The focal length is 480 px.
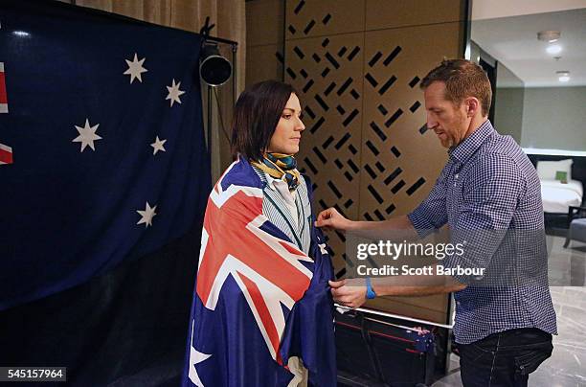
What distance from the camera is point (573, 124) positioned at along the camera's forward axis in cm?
246

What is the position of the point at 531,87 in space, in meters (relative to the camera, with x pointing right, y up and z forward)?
(1.28, 0.57, 2.56)

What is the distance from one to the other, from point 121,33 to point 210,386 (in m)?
1.79

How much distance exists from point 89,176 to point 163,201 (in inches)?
19.1

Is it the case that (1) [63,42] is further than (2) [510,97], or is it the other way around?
(2) [510,97]

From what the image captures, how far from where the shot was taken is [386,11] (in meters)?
2.98

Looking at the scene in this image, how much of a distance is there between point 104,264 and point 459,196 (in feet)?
5.92

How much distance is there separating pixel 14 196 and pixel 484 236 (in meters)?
1.94

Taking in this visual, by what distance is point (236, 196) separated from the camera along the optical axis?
1.54 meters

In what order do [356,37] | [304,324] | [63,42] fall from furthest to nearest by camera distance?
[356,37]
[63,42]
[304,324]

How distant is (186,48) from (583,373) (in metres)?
3.02

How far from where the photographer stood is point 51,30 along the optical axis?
216cm

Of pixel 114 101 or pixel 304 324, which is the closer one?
pixel 304 324

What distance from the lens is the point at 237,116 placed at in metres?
1.64

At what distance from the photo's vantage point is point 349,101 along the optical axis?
322cm

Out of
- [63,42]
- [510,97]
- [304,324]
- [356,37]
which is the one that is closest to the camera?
[304,324]

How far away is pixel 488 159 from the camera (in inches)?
55.6

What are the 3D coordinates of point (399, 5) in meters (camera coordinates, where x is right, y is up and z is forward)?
(0.65, 1.15, 2.92)

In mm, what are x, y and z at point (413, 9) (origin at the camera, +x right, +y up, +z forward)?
(722, 1107, 2857)

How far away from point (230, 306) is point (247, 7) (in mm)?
2776

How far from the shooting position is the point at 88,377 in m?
2.55

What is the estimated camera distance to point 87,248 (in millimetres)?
2398

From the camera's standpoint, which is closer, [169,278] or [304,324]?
[304,324]
